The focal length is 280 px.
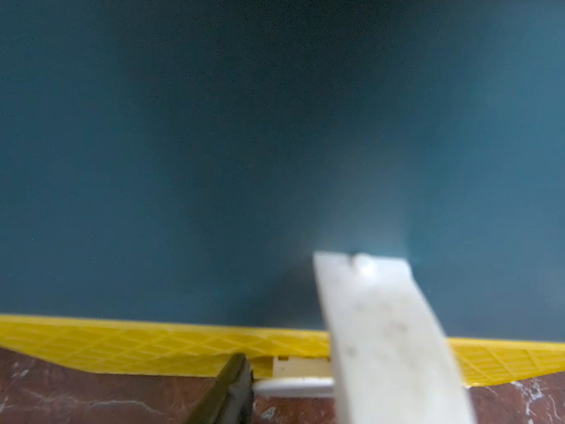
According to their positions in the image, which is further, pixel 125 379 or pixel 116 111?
pixel 125 379

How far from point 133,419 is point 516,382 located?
0.181 meters

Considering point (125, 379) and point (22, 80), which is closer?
point (22, 80)

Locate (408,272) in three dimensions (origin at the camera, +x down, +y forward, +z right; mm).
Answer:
(11, 53, 25)

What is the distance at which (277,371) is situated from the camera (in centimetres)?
9.3

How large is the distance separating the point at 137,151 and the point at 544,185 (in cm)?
6.3

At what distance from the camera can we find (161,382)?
133 millimetres

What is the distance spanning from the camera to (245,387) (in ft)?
0.276

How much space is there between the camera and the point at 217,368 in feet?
0.388

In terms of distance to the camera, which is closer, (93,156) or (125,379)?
(93,156)

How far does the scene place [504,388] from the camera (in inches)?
5.09

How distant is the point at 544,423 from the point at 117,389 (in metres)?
0.199

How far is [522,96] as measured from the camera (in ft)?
0.107

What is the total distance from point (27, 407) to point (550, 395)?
0.241 metres

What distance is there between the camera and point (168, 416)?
126mm

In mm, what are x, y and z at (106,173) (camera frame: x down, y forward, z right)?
(-6, 49, -28)

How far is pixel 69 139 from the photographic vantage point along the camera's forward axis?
4.6 centimetres

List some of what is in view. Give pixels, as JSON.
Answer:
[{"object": "bottom drawer handle", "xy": [294, 386]}]
